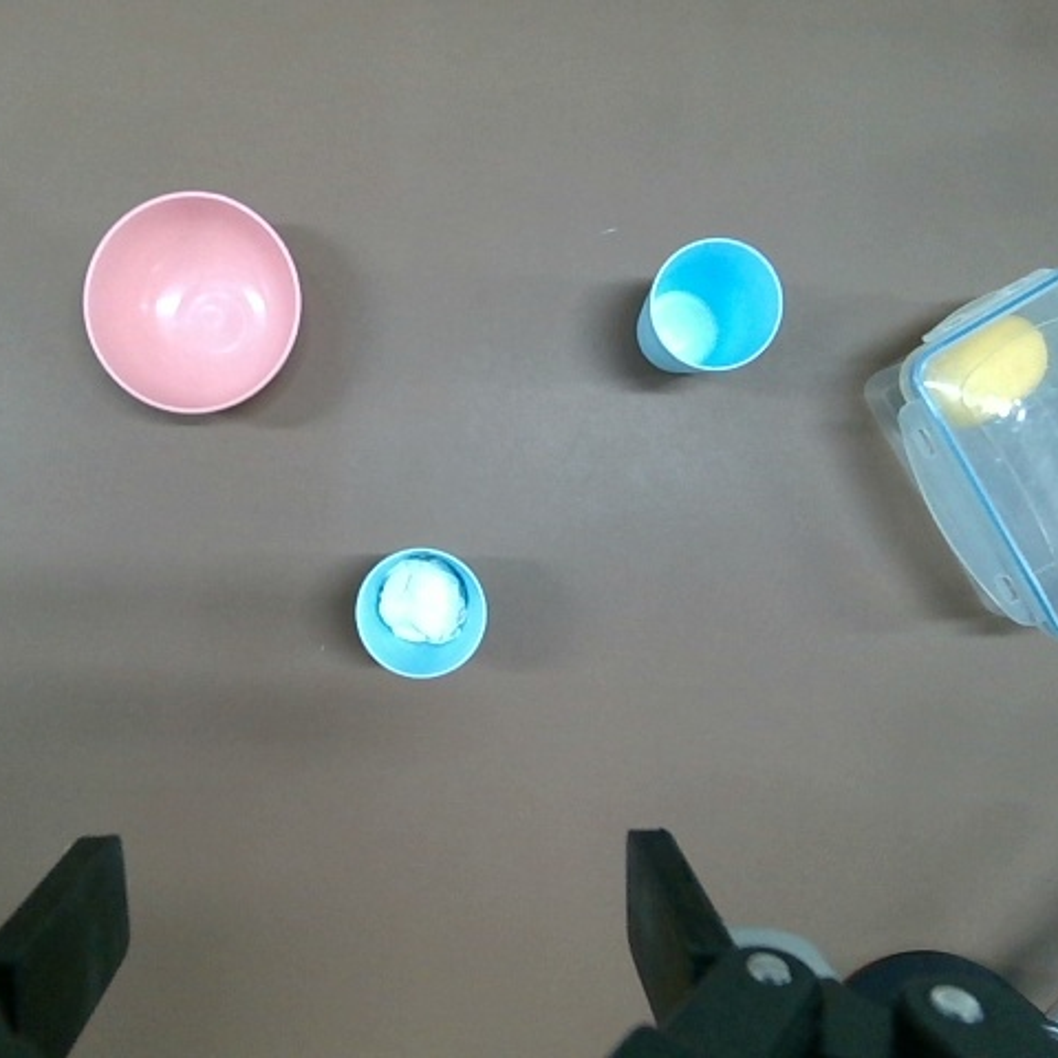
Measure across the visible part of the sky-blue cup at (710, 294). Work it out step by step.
True span ≈ 8.5 cm
Edge pixels: (710, 239), (710, 371)
Apparent span = 371 − 239 = 132 px
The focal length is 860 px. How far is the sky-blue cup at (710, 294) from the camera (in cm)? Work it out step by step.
Distance from the camera = focal length × true span ÷ apparent span = 860 × 8.5 ÷ 132 = 55.4 cm
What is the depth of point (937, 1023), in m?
0.092
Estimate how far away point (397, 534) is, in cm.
58.2
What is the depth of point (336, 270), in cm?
57.1
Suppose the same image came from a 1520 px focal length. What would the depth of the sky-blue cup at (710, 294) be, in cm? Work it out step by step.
Distance from the camera = focal length × true span ÷ apparent span = 1520 × 8.5 ÷ 132 = 97.9 cm
